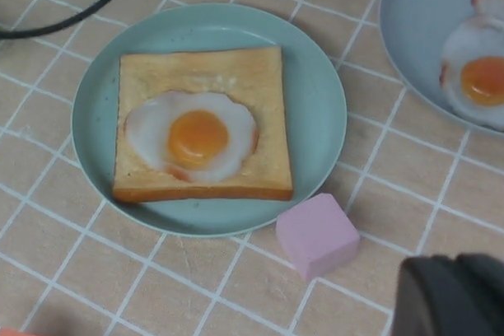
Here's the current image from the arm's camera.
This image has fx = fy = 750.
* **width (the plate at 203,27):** 0.187 m
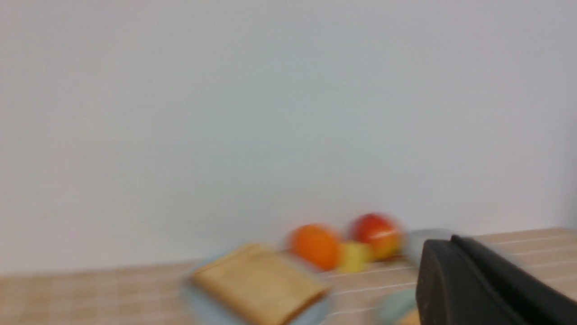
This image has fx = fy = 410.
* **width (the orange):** 0.077 m
